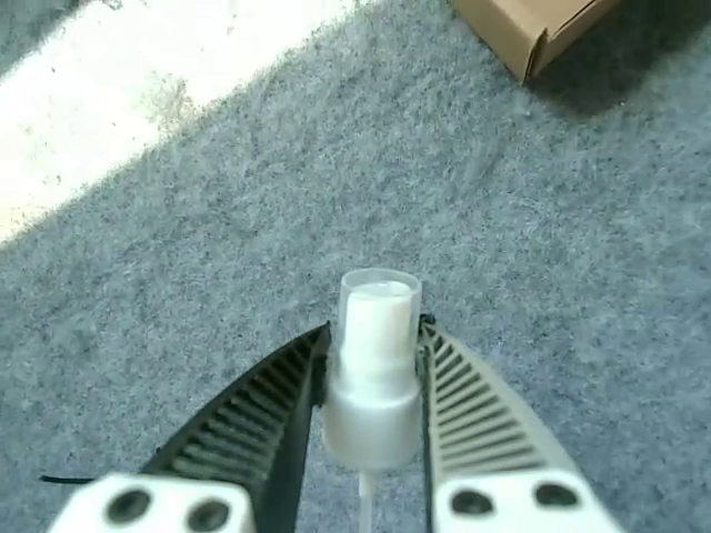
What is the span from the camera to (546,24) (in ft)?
0.45

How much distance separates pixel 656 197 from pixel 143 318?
0.21 m

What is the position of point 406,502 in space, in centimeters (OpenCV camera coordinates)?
(2.1, 9.6, 20.4)

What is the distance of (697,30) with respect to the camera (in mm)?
165

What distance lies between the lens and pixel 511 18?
14.0 cm

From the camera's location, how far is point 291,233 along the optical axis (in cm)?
20.6

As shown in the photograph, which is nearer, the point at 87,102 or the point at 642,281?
the point at 642,281

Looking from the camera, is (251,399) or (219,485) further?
(251,399)

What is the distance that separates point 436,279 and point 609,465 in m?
0.09

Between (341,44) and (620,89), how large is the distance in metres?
0.10

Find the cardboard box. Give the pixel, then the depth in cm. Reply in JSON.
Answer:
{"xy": [533, 28], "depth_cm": 13.8}

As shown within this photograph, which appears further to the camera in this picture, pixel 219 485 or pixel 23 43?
pixel 23 43

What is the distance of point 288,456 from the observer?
0.315ft

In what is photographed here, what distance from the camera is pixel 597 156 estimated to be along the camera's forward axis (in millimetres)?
176

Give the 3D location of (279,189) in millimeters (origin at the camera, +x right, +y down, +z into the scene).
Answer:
(-31, -32, 206)

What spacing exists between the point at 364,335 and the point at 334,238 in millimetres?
89

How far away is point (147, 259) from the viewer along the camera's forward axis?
0.737 feet

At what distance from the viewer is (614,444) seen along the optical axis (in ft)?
0.60
